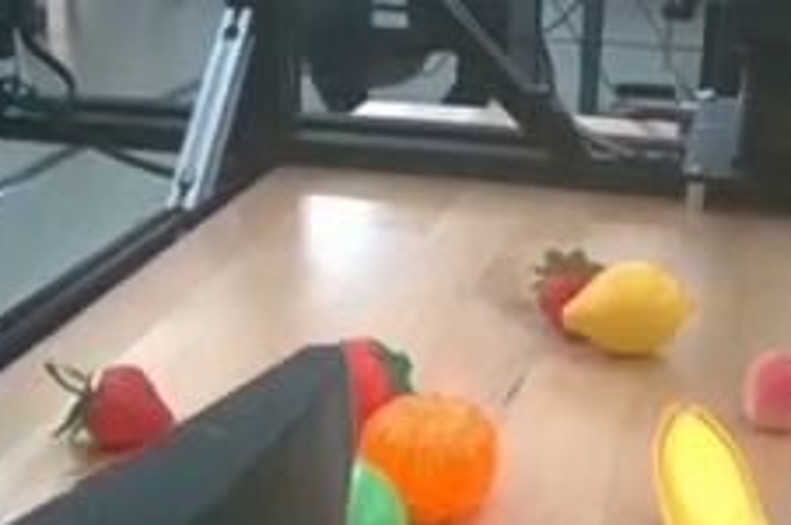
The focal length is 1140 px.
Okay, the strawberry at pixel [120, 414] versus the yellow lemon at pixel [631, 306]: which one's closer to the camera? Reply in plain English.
Pretty sure it's the strawberry.

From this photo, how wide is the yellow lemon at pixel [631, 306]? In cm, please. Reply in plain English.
About 4.8 cm across.

